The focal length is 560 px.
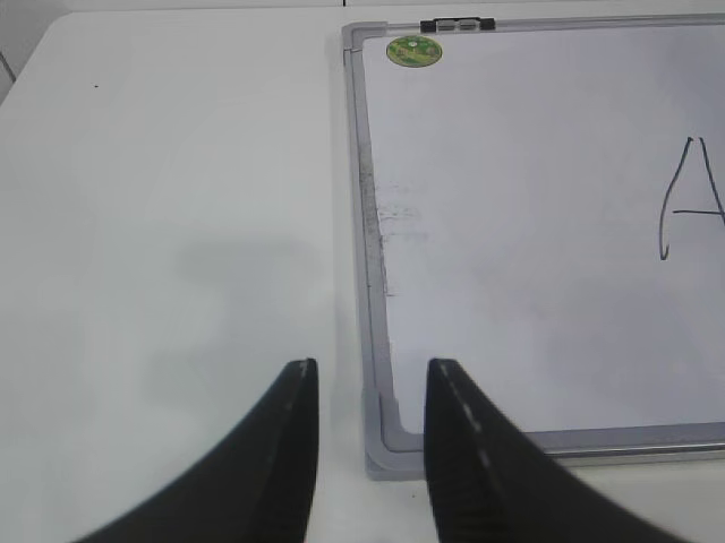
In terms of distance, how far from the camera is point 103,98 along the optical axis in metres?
0.522

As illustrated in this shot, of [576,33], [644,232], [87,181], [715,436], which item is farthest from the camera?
[576,33]

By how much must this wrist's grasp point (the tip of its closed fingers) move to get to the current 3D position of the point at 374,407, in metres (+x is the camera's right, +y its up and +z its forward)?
(0.004, -0.054, 0.202)

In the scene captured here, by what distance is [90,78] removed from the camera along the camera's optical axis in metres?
0.542

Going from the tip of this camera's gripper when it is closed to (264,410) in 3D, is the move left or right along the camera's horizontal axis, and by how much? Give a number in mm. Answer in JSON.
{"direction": "left", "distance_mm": 19}

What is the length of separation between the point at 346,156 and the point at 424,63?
0.142m

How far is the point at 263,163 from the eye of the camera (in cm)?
46.4

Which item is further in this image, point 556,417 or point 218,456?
point 556,417

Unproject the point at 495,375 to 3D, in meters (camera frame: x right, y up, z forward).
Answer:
(0.080, -0.074, 0.336)

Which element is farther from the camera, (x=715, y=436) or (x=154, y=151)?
(x=154, y=151)

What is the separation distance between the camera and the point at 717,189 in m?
0.427

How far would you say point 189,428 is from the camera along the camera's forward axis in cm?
32.4

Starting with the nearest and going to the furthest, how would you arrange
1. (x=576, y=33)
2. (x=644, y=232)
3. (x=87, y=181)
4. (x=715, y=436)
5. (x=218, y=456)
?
(x=218, y=456)
(x=715, y=436)
(x=644, y=232)
(x=87, y=181)
(x=576, y=33)

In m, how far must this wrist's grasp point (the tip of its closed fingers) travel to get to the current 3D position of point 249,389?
0.234

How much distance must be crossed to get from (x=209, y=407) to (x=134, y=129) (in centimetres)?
28.1

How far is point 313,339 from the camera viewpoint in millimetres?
359

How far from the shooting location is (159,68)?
55.3 cm

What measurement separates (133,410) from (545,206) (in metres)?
0.313

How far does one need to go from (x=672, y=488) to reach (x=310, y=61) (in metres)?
0.461

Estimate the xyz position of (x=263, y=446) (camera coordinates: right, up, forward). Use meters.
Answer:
(-0.015, -0.028, 0.082)

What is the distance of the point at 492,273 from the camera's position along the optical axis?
0.382 meters

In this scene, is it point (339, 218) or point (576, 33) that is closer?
point (339, 218)

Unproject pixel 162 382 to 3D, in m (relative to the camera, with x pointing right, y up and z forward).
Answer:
(-0.122, -0.079, 0.342)

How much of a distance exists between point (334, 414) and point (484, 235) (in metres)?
0.167

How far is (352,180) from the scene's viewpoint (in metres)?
0.444

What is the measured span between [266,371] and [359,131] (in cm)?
22.9

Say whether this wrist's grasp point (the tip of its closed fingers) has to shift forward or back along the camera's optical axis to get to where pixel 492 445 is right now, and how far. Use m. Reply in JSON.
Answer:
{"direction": "back", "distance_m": 0.036}
